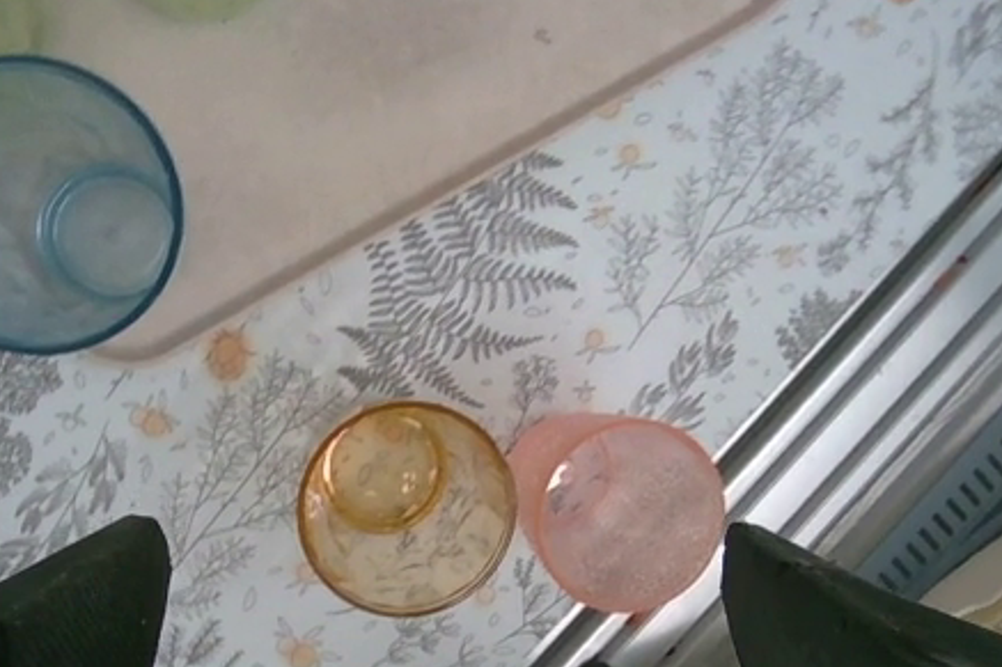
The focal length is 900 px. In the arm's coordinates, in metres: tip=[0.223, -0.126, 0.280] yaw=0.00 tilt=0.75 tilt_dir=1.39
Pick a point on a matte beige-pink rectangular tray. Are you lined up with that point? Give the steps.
Matte beige-pink rectangular tray: at (445, 17)
Where the gripper would land if lowered straight down: (351, 390)
Error right in the image ≈ 0.044 m
Error up in the image ≈ 0.167 m
Image right, in the arm's axes = (cos(yaw), sin(yaw)) = (cos(0.00), sin(0.00)) = (1.000, 0.000)
Image up, in the arm's axes = (-sin(yaw), cos(yaw)) = (0.000, 1.000)
Move = error right · image right + error up · image up = 0.044 · (1.000, 0.000) + 0.167 · (0.000, 1.000) = (0.044, 0.167) m
Target = tip + move = (0.223, -0.126) + (0.044, 0.167) = (0.267, 0.041) m
Distance to move = √(0.044² + 0.167²) = 0.173 m
Lined up (within 0.02 m)? 0.173 ≥ 0.02, so no
